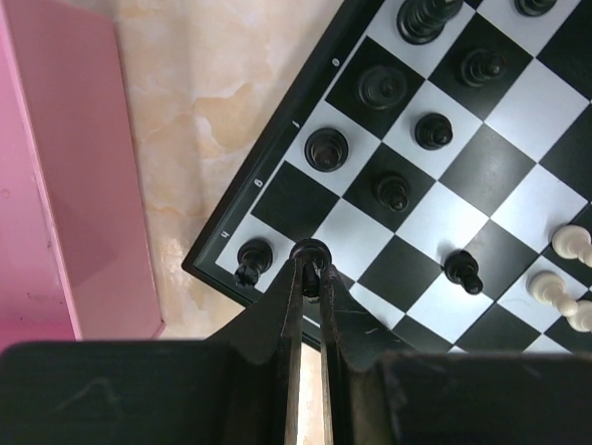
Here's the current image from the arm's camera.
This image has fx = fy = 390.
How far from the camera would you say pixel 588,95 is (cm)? Estimated at 16.1 cm.
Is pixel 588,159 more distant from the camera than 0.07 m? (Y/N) Y
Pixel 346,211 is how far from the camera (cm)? It's roughly 18.6 cm from the lens.
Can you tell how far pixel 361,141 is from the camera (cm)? About 17.5 cm.
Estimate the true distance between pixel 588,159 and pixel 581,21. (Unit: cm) Roughly 5.7 cm in a straight line.
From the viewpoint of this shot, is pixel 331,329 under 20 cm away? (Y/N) Y
